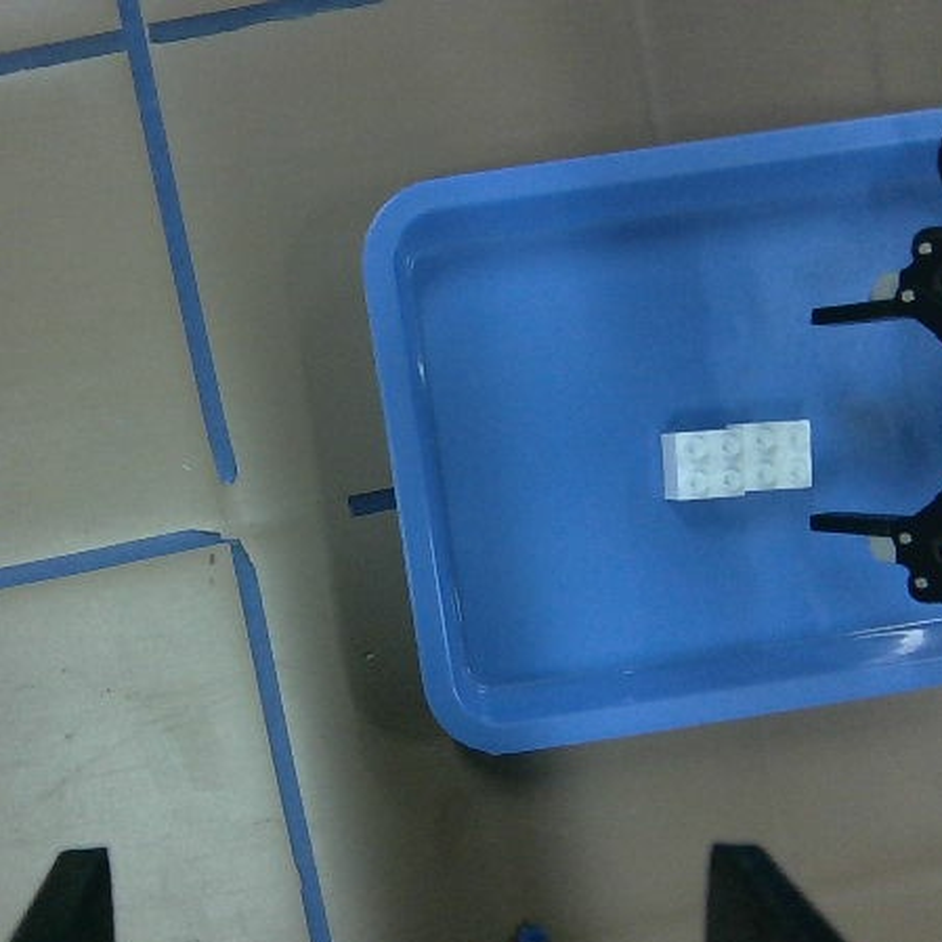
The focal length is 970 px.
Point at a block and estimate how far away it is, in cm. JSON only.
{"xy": [703, 460], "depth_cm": 45.9}
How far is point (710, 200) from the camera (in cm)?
46.8
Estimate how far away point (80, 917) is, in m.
0.127
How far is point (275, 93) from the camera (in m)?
0.467
